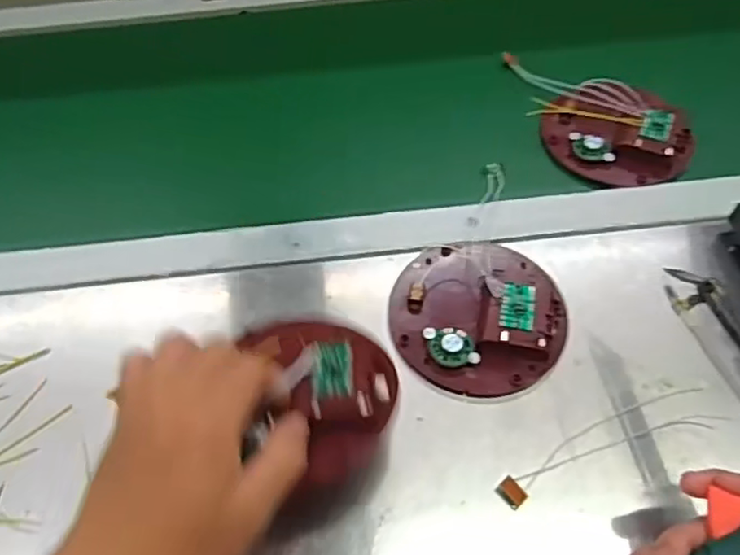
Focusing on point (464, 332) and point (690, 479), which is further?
point (464, 332)

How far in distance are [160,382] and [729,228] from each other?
0.438 meters

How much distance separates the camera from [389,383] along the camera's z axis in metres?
0.366

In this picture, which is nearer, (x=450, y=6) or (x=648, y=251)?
(x=648, y=251)

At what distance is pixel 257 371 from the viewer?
0.324 meters

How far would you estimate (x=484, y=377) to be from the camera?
1.428 ft

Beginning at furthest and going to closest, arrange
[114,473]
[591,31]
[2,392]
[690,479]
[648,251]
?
[591,31]
[648,251]
[2,392]
[690,479]
[114,473]

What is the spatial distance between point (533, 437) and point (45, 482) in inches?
12.25

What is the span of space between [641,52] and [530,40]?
168mm

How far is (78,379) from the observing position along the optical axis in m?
0.444

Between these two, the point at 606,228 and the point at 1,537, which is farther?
the point at 606,228

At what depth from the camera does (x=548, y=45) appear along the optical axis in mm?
1043

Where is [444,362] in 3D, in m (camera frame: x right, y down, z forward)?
(0.050, 0.057, 0.439)

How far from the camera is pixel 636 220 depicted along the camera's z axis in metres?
0.526

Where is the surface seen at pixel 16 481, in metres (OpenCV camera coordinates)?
(-0.226, 0.130, 0.404)

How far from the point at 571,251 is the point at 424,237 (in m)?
0.112

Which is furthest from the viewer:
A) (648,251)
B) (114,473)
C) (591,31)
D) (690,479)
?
(591,31)

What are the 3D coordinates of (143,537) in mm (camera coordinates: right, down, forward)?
(-98, 113, 277)

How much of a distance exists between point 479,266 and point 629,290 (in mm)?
111

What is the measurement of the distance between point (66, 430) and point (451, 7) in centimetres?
91.2

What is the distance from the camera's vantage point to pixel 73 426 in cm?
42.4

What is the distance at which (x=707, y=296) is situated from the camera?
38.3cm

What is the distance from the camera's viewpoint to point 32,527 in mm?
387
